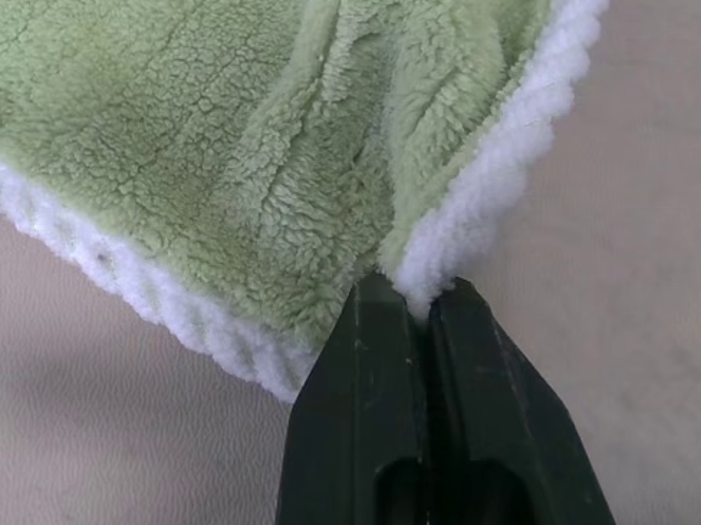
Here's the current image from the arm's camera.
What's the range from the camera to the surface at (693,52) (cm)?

13 cm

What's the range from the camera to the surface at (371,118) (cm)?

9 cm

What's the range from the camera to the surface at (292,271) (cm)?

9 cm

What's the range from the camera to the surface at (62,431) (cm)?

10 cm

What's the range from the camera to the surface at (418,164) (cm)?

9 cm

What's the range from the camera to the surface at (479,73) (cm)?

9 cm

